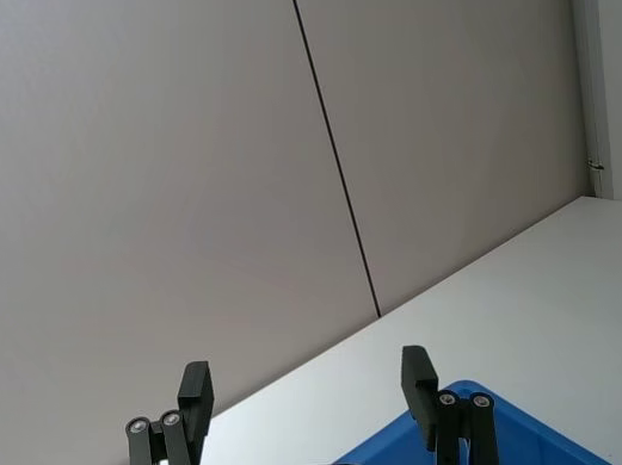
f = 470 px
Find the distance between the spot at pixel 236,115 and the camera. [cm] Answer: 47.7
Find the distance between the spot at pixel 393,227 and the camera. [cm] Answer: 60.3
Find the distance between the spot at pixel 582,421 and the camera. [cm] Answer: 39.9
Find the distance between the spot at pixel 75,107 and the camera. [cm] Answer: 40.2
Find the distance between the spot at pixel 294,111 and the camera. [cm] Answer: 50.7
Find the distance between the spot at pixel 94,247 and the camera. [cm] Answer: 43.1
